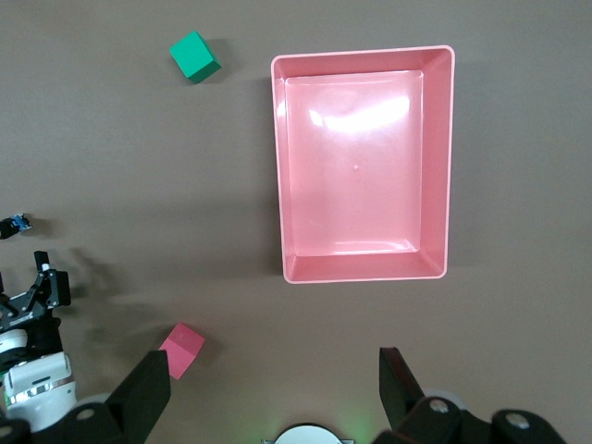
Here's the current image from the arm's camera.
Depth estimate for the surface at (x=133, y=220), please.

The camera is 63.2 cm from the surface at (x=133, y=220).

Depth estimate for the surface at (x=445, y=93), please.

The camera is 49.1 cm from the surface at (x=445, y=93).

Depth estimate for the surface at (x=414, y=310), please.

The camera is 64.8 cm from the surface at (x=414, y=310).

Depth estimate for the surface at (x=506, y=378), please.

The camera is 67.2 cm from the surface at (x=506, y=378).

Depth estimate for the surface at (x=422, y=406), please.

The camera is 10.6 cm from the surface at (x=422, y=406).

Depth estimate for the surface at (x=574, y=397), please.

The camera is 67.4 cm from the surface at (x=574, y=397).

